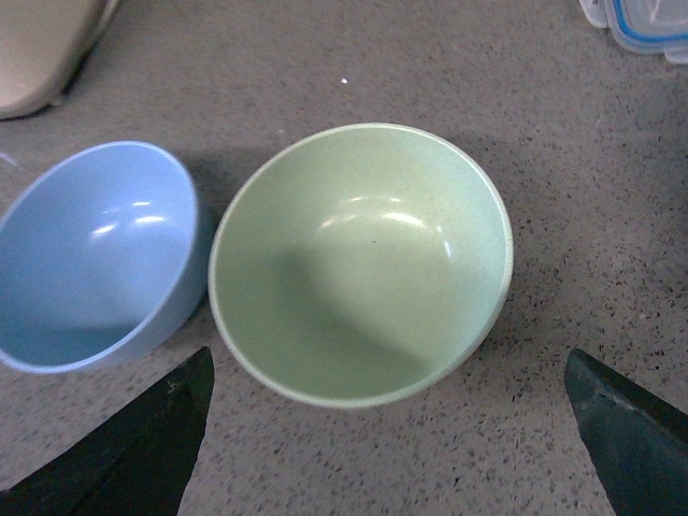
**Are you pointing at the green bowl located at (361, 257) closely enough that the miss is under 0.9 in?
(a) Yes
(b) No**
b

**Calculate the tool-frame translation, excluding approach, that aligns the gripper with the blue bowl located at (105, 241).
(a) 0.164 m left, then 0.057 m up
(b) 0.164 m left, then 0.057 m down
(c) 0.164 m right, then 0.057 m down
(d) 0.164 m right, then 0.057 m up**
b

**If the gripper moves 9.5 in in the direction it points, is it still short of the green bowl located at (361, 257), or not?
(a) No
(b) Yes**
a

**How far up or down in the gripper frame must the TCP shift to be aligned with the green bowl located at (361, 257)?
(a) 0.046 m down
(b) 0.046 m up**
a

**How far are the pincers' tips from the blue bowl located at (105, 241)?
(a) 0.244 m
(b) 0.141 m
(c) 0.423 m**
a

